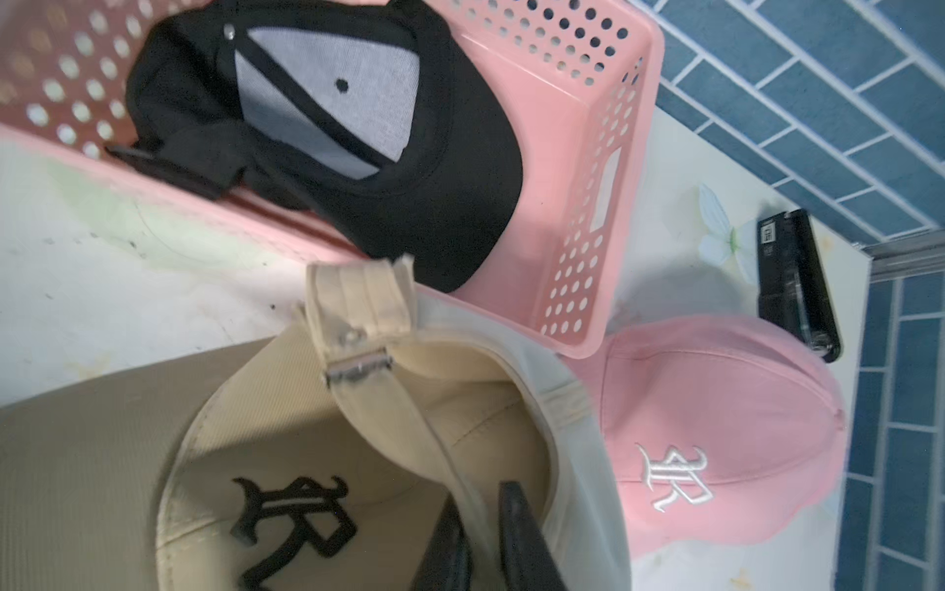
* **end effector tip to the black stapler seen at 795,306 distance:** 421 millimeters
* **end effector tip to the pink baseball cap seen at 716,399 distance:** 207 millimeters
